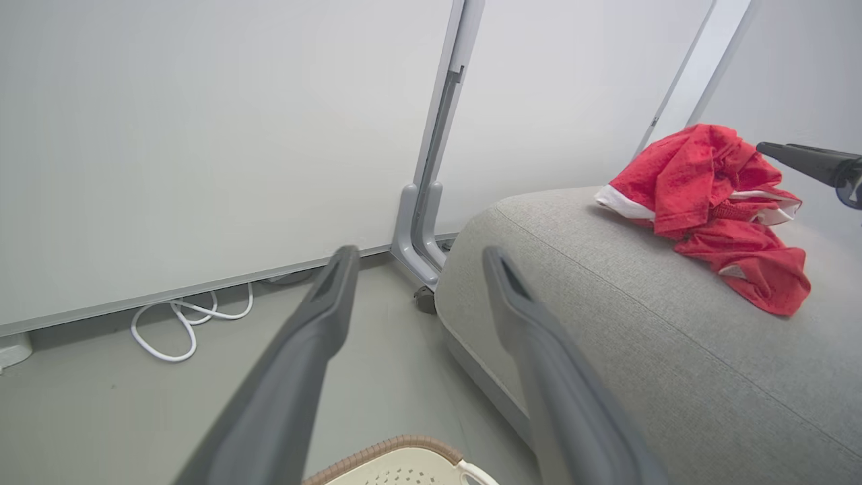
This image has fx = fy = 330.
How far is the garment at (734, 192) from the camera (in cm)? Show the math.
True size ≈ 14.4 cm
Edge pixels: (694, 256), (760, 154)
Apparent size = √((760 − 694)² + (256 − 154)²) = 121 px
Distance from the camera = focal length × true size ÷ apparent size = 330 × 14.4 ÷ 121 = 39.3 cm
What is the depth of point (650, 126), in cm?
128.2
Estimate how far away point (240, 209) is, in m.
0.554
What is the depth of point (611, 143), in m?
1.183
